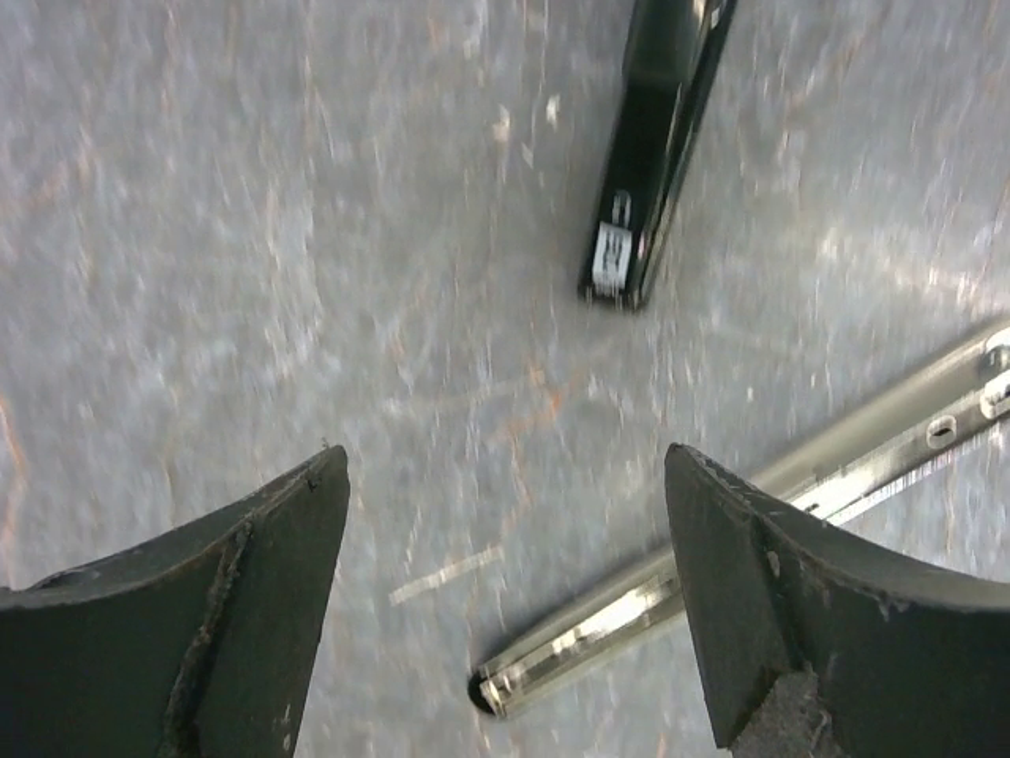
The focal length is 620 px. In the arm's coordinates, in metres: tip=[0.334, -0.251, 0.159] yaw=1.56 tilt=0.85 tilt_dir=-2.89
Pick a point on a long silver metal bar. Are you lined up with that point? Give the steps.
Long silver metal bar: pixel (927, 419)
Spot straight below the gripper: (597, 406)
Error right in the picture ≈ 0.136 m
Error up in the picture ≈ -0.003 m
Picture right, in the arm's axes = (cos(yaw), sin(yaw)) = (cos(1.56), sin(1.56)) = (0.011, 1.000)
Picture up, in the arm's axes = (-sin(yaw), cos(yaw)) = (-1.000, 0.011)
Move = error right × picture right + error up × picture up = 0.136 × (0.011, 1.000) + (-0.003) × (-1.000, 0.011) = (0.004, 0.136) m
Goal = tip + move = (0.334, -0.251) + (0.004, 0.136) = (0.338, -0.115) m
Length of the move = √(0.004² + 0.136²) = 0.136 m
Lined up (within 0.02 m)? 0.136 ≥ 0.02, so no
